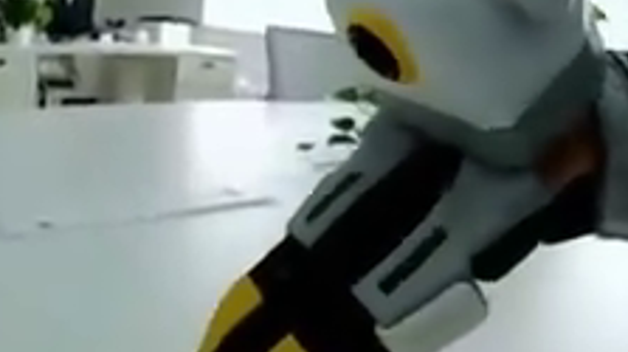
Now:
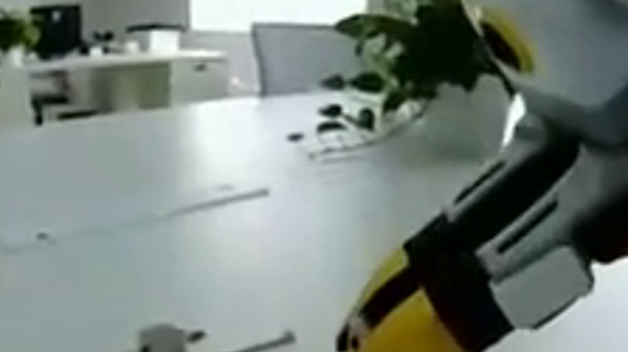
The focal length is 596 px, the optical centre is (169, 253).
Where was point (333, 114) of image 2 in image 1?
[345, 127]
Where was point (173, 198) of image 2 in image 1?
[177, 198]
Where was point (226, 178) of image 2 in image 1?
[231, 183]
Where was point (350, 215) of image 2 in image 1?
hidden
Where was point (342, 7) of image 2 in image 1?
hidden
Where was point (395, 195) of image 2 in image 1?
hidden
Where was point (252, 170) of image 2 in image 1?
[257, 176]
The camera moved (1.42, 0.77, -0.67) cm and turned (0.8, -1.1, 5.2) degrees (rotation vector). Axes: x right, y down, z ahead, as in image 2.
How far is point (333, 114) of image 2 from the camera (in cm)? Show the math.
Same point in image 1: (345, 127)
Lens distortion: too large to triangulate
Depth by eye ≈ 79.8 cm
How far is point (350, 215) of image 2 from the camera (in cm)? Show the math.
Same point in image 1: hidden, so can't triangulate
Depth by eye ≈ 56.9 cm
